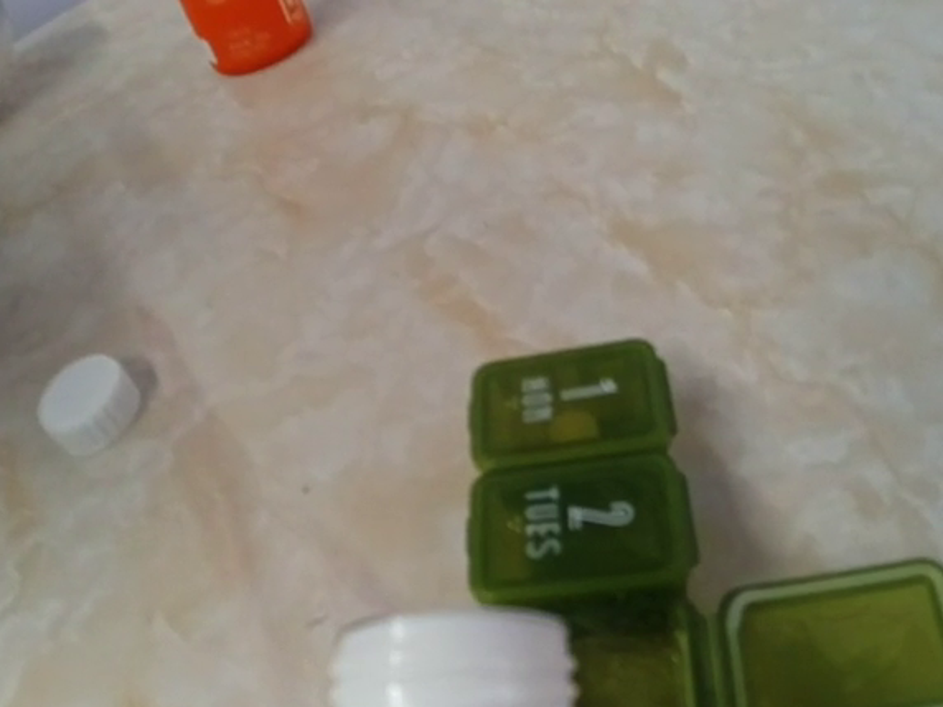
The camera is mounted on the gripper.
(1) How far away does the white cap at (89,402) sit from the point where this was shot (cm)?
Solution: 23.3cm
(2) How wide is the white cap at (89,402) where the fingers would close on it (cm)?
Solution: 2.9cm
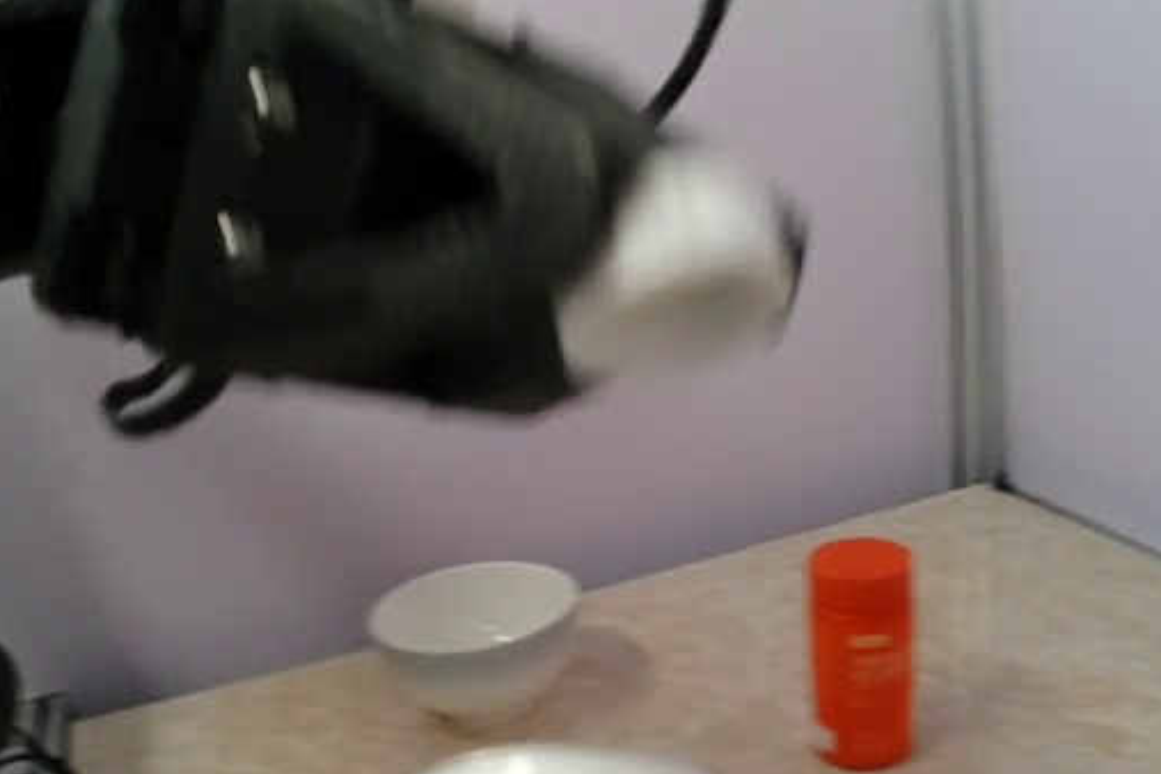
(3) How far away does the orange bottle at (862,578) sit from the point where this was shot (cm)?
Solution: 53.6cm
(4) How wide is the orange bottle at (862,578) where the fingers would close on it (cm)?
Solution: 4.9cm
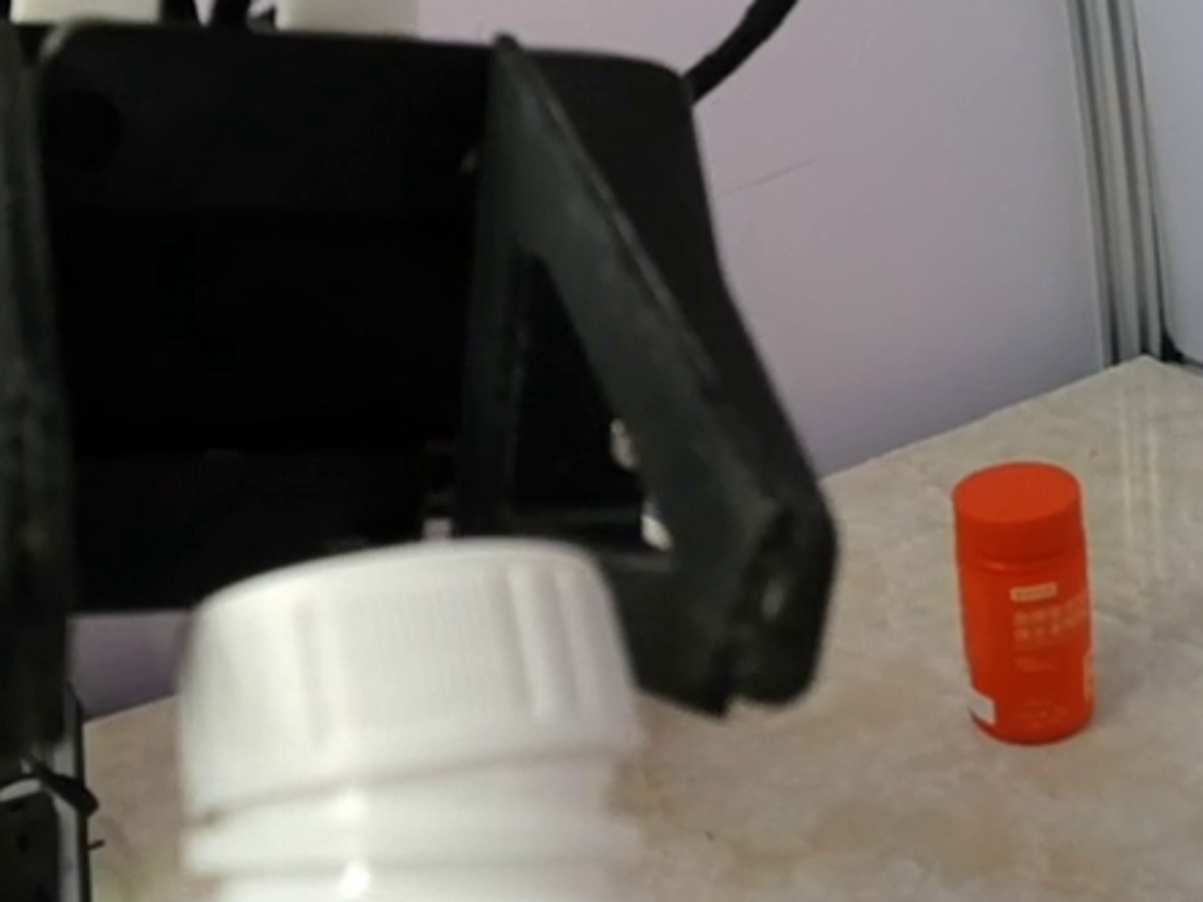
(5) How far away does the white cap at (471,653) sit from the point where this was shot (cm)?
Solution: 7.6cm
